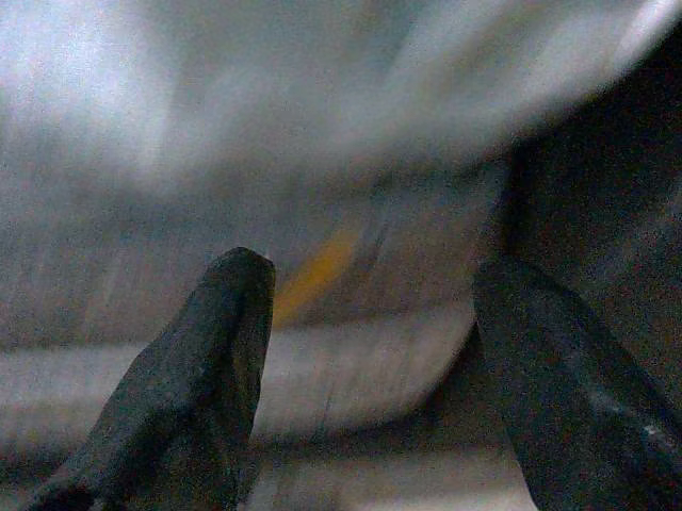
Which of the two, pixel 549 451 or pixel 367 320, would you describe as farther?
pixel 367 320

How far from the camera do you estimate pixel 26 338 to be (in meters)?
0.18

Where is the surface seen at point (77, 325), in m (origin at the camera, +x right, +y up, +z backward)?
(-0.109, -0.030, -0.181)

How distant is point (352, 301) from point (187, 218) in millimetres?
77

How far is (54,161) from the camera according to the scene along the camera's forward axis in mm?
148

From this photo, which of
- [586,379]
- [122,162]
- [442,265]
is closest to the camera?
[586,379]

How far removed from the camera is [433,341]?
230 millimetres

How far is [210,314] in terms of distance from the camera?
0.222ft

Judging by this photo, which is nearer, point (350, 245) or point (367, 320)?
point (350, 245)

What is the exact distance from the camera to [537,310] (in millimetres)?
72

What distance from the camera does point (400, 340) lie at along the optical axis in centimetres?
22.3

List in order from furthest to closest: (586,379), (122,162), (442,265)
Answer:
(442,265) > (122,162) > (586,379)

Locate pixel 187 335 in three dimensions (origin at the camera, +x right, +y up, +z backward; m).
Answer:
(-0.023, -0.012, -0.064)

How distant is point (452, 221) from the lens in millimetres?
172

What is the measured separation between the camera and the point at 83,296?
170 mm

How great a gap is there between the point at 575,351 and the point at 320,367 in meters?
0.18

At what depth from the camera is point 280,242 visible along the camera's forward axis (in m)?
0.16

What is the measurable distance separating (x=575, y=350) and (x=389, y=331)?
0.503 ft

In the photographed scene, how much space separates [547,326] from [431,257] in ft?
0.37

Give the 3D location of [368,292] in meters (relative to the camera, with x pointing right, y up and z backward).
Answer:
(0.012, -0.017, -0.187)

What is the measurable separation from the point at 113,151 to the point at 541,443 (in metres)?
0.15

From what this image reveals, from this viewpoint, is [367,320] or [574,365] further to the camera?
[367,320]

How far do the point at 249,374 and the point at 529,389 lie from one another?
4.7 centimetres
